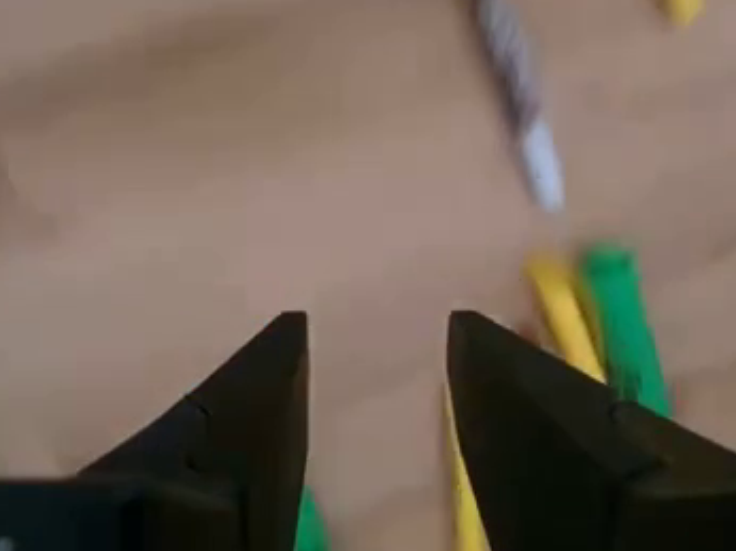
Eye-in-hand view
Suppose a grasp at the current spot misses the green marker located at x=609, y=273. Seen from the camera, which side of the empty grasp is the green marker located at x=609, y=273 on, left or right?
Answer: right
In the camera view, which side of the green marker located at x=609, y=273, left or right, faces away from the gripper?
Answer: right
